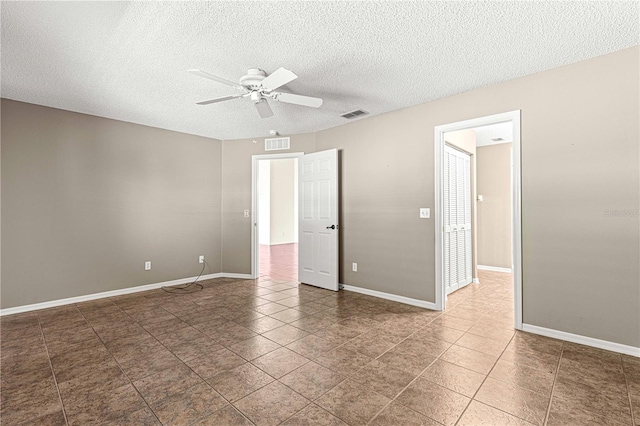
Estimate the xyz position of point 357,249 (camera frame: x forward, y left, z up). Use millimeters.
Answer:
(4414, -545, -530)

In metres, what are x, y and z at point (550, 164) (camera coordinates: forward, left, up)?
(2.80, -2.12, 0.45)

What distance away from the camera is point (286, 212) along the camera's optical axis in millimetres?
11055

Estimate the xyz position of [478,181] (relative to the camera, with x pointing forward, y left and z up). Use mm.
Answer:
(6449, -3364, 669)

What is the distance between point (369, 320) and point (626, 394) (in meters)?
1.95

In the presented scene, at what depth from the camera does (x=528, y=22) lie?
6.95 ft

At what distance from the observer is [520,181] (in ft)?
9.71

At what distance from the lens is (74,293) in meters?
3.95

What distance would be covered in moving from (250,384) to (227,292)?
8.32ft

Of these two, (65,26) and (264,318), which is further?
(264,318)

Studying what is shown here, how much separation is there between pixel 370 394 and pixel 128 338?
2.28 meters

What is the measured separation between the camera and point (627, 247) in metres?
2.46

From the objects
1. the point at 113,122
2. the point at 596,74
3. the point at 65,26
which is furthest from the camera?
the point at 113,122

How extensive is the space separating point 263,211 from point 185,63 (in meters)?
8.18

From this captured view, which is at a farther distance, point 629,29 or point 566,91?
point 566,91

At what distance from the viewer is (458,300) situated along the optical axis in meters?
4.02

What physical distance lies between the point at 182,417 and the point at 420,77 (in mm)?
3305

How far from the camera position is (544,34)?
225cm

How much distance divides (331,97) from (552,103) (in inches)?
84.5

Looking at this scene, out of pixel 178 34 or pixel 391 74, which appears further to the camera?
pixel 391 74

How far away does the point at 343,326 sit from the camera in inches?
122

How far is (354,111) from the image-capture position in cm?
396

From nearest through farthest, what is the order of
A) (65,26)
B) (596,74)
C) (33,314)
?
(65,26), (596,74), (33,314)
